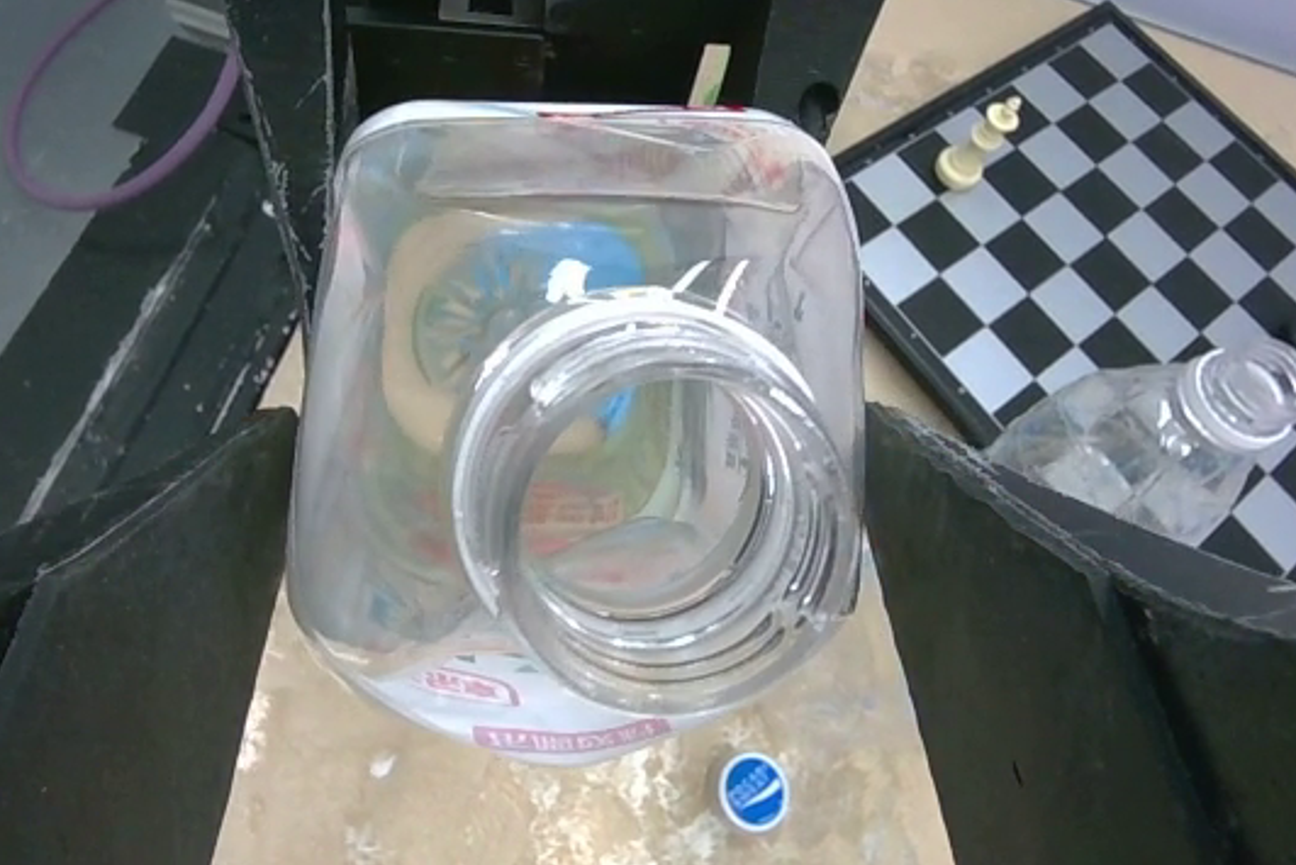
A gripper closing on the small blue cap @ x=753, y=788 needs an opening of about 2.8 cm.
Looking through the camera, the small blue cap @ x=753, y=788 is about 37.9 cm away.
